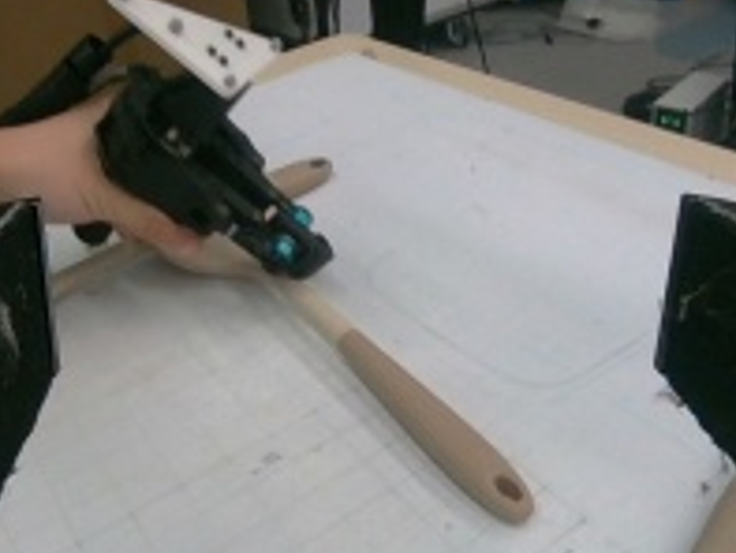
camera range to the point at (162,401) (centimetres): 40.2
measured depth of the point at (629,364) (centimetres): 40.0
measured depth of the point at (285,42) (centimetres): 241.2
